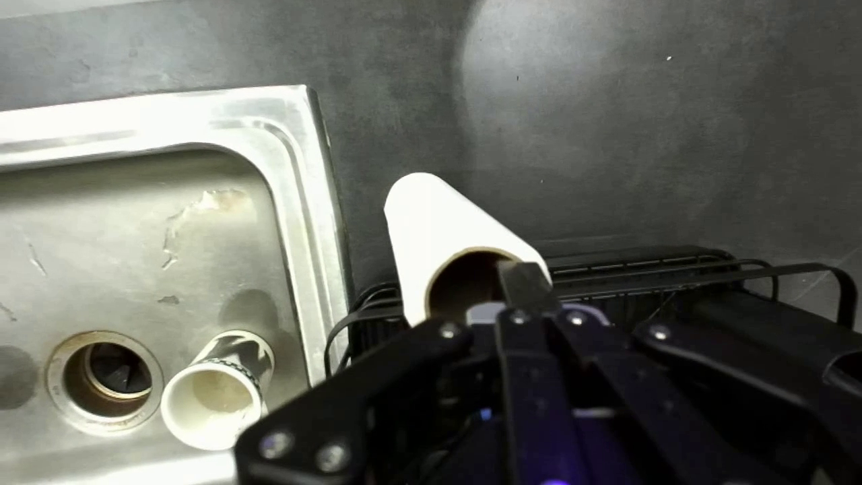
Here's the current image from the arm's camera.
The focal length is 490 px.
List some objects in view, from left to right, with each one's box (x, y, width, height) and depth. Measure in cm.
1. stainless steel sink: [0, 86, 347, 399], 49.6 cm
2. black dish rack: [325, 246, 532, 126], 29.4 cm

